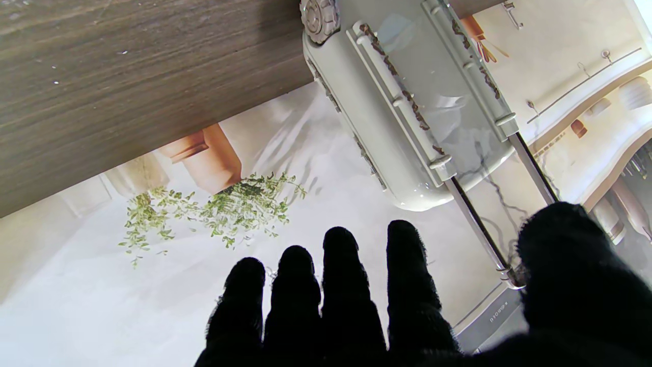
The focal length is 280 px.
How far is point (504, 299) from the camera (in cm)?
58.9
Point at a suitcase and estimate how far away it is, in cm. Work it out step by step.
Pixel: (399, 70)
Edges: (370, 168), (499, 91)
Span in the image = √((499 − 370)² + (168 − 91)²) = 150 px
Actual span ≈ 17.4 cm
Depth = focal length × actual span ÷ span in the image = 280 × 17.4 ÷ 150 = 32.5 cm
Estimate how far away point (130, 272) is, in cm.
42.0
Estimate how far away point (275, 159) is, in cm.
50.6
